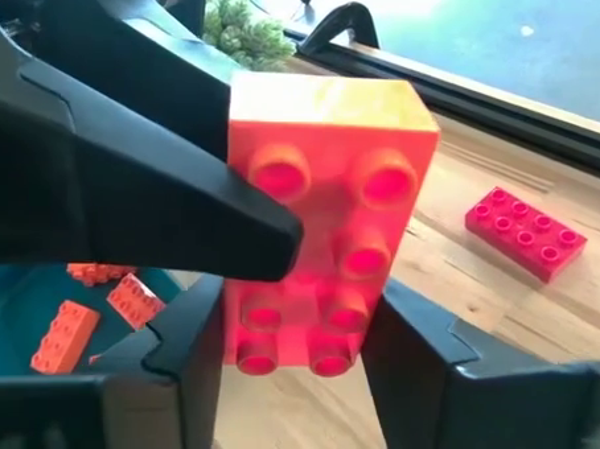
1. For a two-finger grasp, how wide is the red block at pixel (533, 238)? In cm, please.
3.6
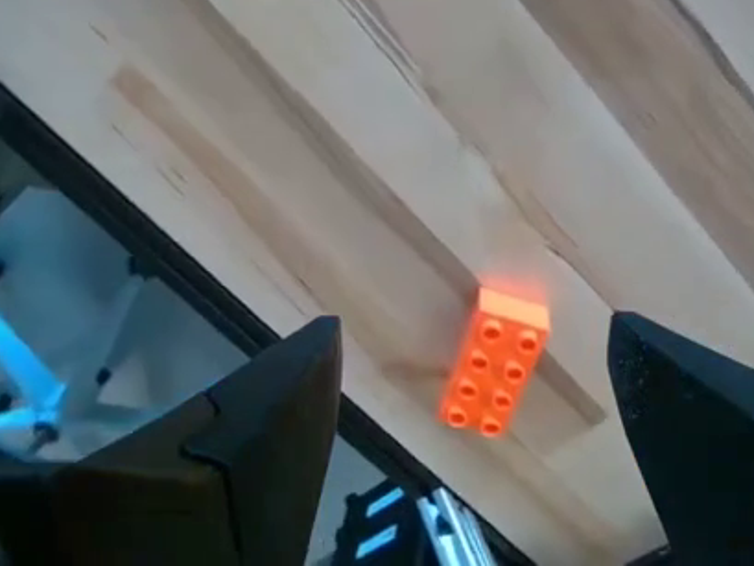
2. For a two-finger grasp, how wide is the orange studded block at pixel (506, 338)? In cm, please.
3.1
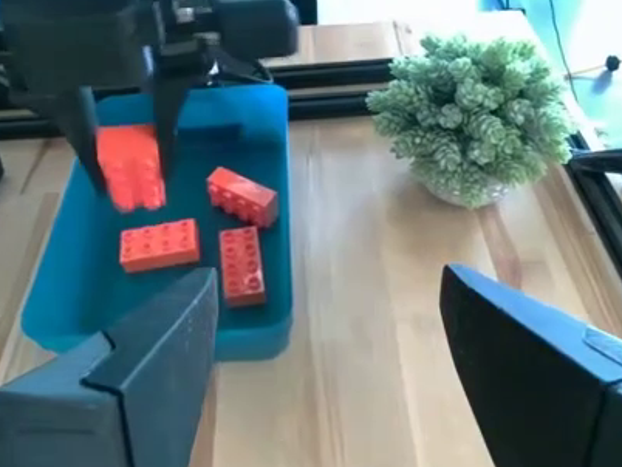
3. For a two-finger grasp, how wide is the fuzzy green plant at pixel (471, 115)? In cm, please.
12.3
